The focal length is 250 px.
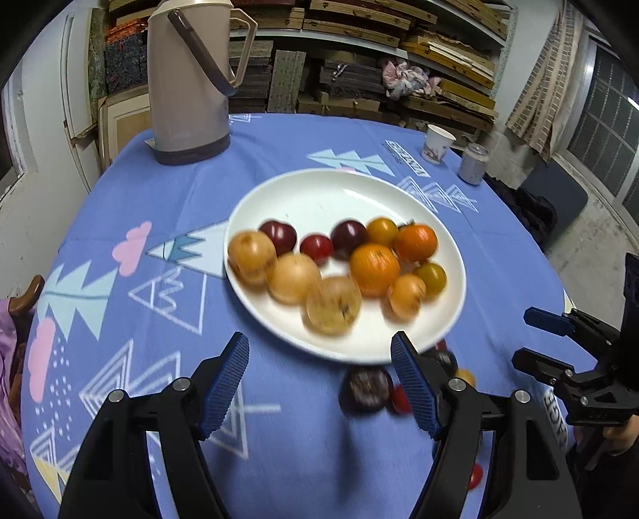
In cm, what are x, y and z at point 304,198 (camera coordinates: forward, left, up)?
(30.6, 2.1, 9.4)

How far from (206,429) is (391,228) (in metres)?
0.238

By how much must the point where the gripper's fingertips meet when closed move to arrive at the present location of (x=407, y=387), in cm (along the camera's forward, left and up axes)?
(-3.8, -3.7, -1.5)

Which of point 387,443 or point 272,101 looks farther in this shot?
point 272,101

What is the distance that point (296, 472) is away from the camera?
0.441ft

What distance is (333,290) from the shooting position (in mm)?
181

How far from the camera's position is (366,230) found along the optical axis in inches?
9.81

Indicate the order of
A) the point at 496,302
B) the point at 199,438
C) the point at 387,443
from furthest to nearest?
the point at 496,302 > the point at 387,443 > the point at 199,438

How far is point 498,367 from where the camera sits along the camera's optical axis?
8.15 inches

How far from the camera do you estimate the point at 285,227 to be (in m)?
0.223

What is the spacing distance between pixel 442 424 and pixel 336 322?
0.417ft

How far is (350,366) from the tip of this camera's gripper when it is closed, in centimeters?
8.3

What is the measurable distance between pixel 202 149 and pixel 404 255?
376 mm

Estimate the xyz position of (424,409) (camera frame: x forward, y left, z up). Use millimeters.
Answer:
(72, -37, -49)

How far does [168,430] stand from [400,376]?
0.316ft

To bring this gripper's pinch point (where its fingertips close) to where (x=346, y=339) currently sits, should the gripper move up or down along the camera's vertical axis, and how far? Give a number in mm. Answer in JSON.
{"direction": "down", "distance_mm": 22}

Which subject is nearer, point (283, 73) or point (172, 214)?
point (172, 214)

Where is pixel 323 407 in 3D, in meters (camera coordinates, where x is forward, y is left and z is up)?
(0.171, -0.002, -0.105)

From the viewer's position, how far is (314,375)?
0.187 metres

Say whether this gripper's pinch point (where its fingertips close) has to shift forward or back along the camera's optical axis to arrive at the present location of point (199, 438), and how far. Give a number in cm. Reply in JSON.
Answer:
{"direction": "back", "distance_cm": 7.2}

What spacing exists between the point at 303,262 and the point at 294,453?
0.510 ft

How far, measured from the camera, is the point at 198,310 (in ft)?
0.671

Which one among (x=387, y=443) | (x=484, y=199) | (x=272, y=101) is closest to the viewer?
(x=387, y=443)

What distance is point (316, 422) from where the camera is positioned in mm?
162

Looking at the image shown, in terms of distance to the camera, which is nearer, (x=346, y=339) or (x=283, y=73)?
(x=346, y=339)

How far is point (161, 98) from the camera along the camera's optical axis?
0.261 m

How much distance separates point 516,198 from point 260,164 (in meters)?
1.245
